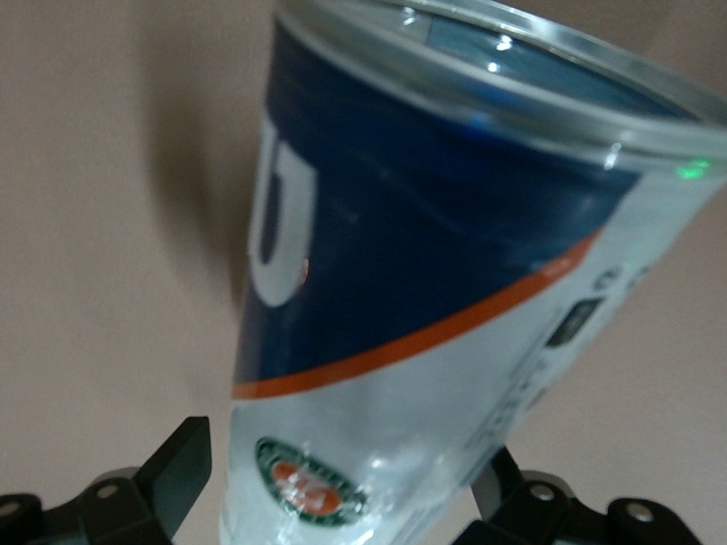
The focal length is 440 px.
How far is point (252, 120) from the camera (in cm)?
11.7
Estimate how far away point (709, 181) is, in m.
0.12
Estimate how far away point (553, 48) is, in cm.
10.2
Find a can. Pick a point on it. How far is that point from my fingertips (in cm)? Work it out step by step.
Where the fingertips would meet: at (339, 443), depth ≈ 16.4 cm
Can: at (478, 170), depth ≈ 10.1 cm
Ahead = object depth - fingertip depth = 10.1 - 16.4 = -6.3 cm
Right of the fingertips ≈ 3.6 cm
Down from the fingertips ≈ -8.7 cm
Distance = sqrt(ahead^2 + right^2 + down^2) = sqrt((-6.3)^2 + 3.6^2 + (-8.7)^2) = 11.3 cm
